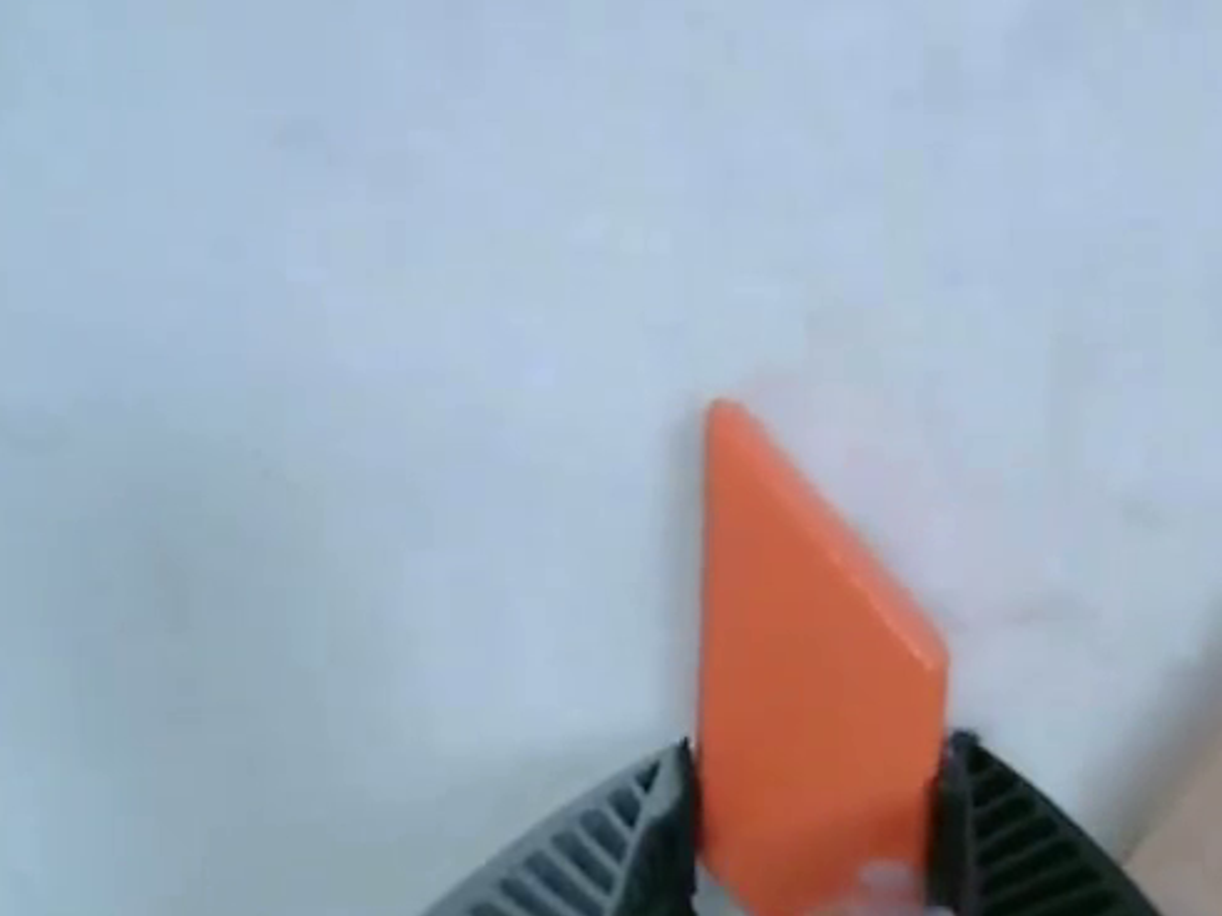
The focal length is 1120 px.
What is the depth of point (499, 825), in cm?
12.6
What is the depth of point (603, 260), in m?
0.108
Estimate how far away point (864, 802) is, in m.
0.113
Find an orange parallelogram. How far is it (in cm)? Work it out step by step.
Position in the image: (822, 688)
Endpoints: (701, 736), (940, 742)
Span in the image = √((940 − 701)² + (742 − 736)²) = 239 px
Physical span ≈ 2.4 cm
Distance = focal length × physical span / span in the image = 1120 × 2.4 / 239 = 11.2 cm
